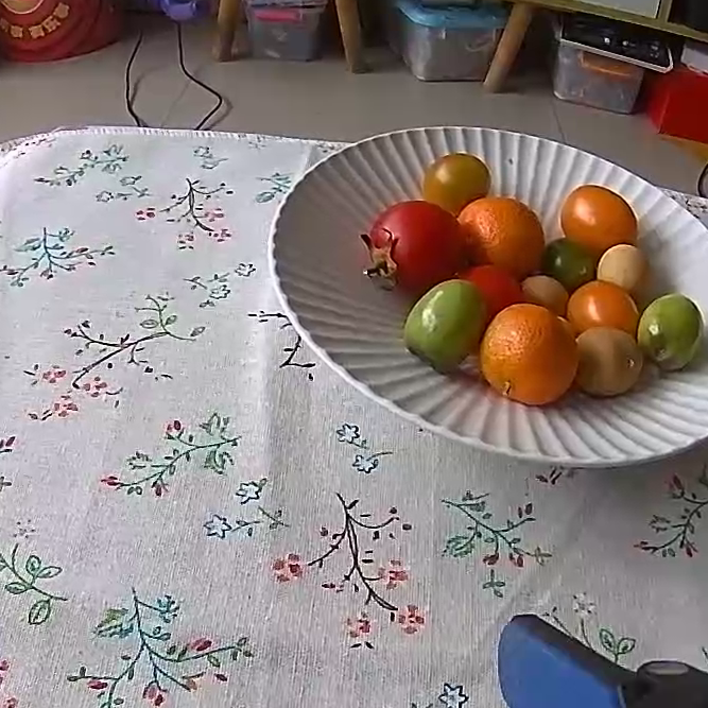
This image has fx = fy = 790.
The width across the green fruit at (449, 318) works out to 2.6 cm.
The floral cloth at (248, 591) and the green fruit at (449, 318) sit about 11.5 cm from each other.
